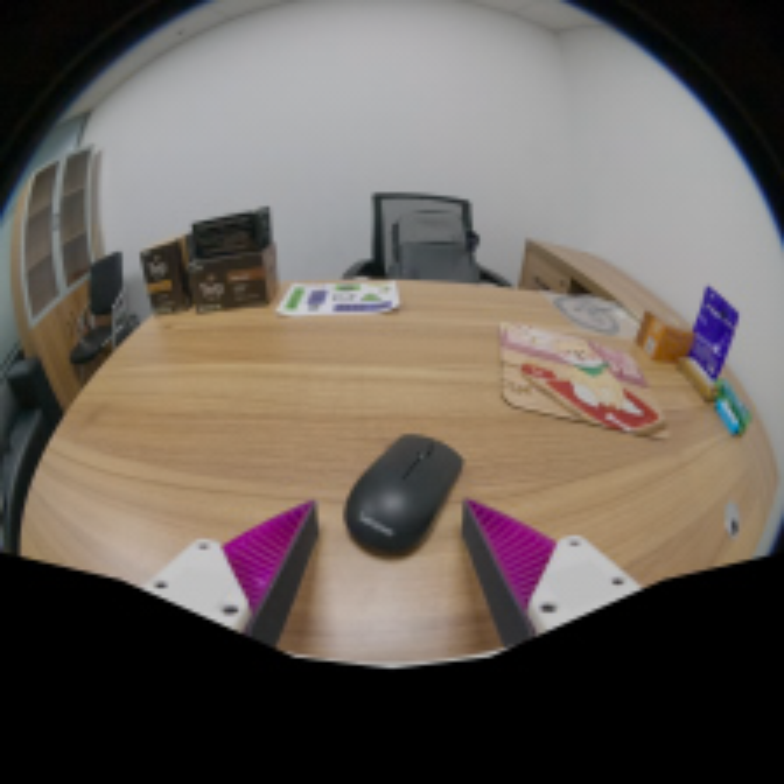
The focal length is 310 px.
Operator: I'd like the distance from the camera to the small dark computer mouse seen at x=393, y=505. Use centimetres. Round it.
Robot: 18
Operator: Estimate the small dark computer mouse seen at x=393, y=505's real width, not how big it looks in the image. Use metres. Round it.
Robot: 0.05
